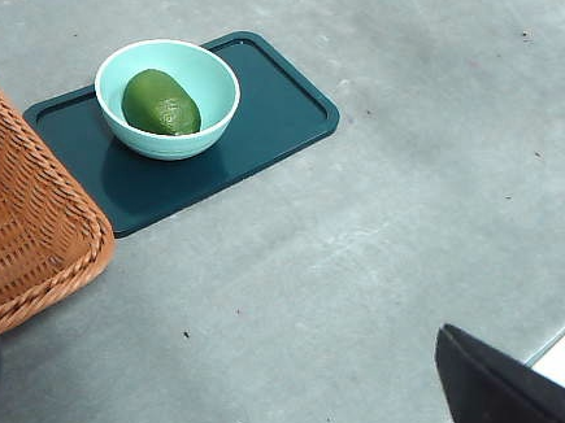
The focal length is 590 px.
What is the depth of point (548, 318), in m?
0.46
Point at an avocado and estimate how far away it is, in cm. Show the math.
Location: (163, 103)
Endpoints: (124, 95), (198, 110)
Apparent size = sqrt((198 - 124)**2 + (110 - 95)**2) = 76 px
Real size ~ 6.6 cm
Depth = focal length * real size / apparent size = 590 * 6.6 / 76 = 51.2 cm
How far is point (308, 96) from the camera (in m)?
0.59
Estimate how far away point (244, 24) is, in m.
0.65
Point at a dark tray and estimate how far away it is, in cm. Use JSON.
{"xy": [285, 112], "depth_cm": 57.0}
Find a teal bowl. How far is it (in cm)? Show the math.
Location: (214, 84)
Endpoints: (100, 65), (225, 127)
Apparent size = sqrt((225 - 100)**2 + (127 - 65)**2) = 140 px
Real size ~ 12.1 cm
Depth = focal length * real size / apparent size = 590 * 12.1 / 140 = 51.0 cm
